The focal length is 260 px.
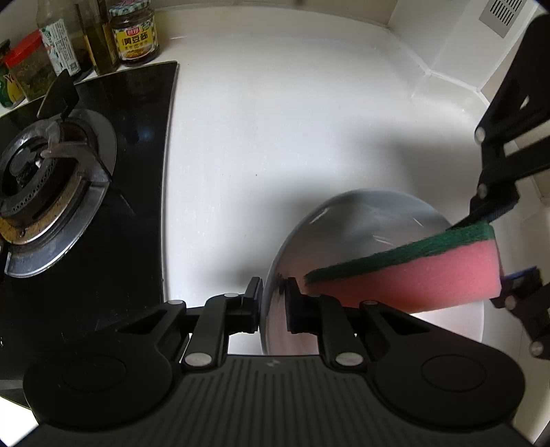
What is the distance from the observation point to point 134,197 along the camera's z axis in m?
0.200

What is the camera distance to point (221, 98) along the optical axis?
0.267m

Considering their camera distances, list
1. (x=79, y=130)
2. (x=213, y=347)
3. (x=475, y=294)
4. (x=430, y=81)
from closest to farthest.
1. (x=213, y=347)
2. (x=475, y=294)
3. (x=79, y=130)
4. (x=430, y=81)

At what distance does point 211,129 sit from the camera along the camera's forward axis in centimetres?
24.6

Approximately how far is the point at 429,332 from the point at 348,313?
0.032 metres

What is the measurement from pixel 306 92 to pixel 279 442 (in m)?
0.329

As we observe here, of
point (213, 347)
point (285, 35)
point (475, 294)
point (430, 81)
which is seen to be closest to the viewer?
point (213, 347)

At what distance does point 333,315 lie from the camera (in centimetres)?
8.4

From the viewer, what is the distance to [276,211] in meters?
0.221

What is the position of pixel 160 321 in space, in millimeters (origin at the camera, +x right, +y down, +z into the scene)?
(-38, 32, 75)

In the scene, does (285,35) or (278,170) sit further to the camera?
(285,35)

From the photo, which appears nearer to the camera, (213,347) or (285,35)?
(213,347)

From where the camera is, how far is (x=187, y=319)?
0.283ft

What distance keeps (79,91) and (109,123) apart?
0.120 metres

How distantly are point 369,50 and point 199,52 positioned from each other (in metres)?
0.305

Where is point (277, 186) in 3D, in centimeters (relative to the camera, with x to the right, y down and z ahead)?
(0.1, -3.4, 23.1)

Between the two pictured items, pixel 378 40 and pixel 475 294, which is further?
pixel 378 40

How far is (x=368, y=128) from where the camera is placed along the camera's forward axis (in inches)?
11.10

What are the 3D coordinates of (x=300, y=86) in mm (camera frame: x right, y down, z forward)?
(32, -175, 294)

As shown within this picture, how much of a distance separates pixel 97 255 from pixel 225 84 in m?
0.239

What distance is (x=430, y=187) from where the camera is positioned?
262mm

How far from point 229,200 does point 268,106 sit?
128mm

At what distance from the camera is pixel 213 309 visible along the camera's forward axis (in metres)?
0.088
